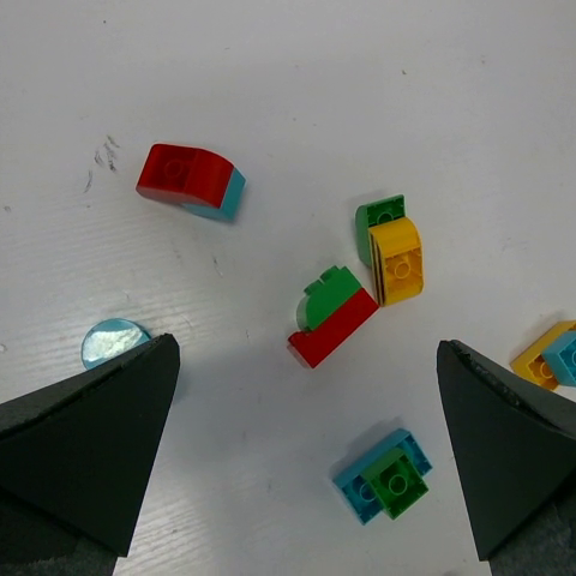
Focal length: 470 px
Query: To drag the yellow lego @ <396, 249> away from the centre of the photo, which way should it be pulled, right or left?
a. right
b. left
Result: a.
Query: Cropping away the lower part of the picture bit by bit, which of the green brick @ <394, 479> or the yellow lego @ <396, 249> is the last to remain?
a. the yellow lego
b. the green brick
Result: a.
